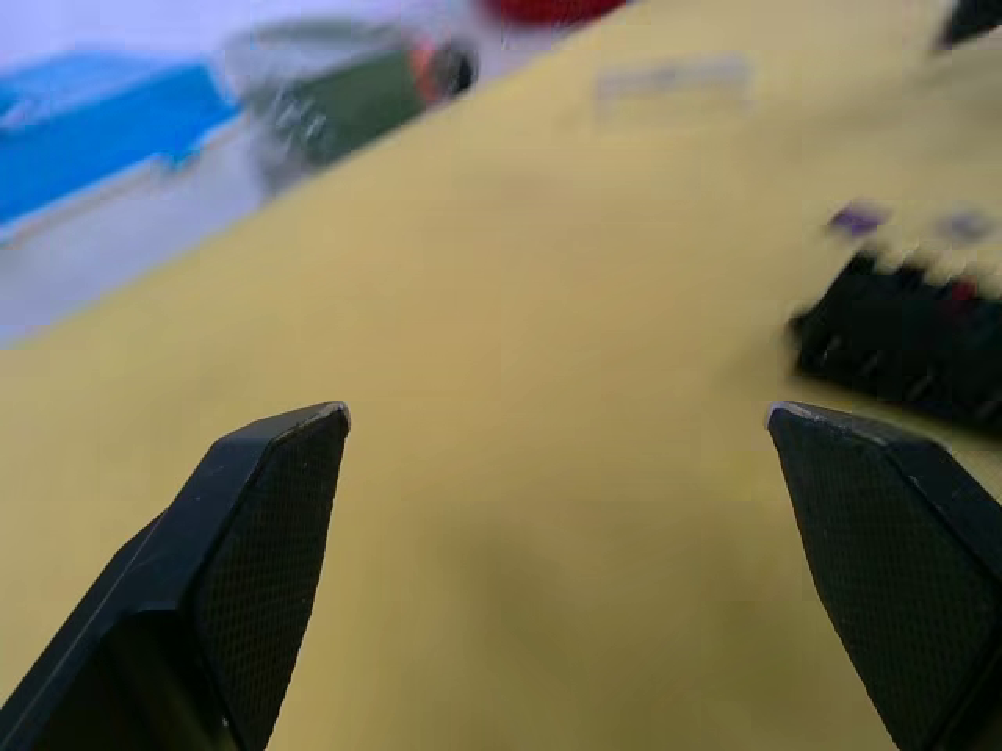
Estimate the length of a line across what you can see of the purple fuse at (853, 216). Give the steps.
True size ≈ 1.9 cm
Endpoints: (838, 211), (879, 226)
Size in pixels = sqrt((879 - 838)^2 + (226 - 211)^2) = 44 px
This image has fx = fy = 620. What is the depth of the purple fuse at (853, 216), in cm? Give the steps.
Depth = focal length * true size / size in pixels = 620 * 1.9 / 44 = 26.8 cm
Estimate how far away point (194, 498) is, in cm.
6.5
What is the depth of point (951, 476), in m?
0.069
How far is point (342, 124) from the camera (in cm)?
48.8
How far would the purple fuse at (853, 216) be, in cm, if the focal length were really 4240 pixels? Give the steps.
Depth = focal length * true size / size in pixels = 4240 * 1.9 / 44 = 183.1 cm
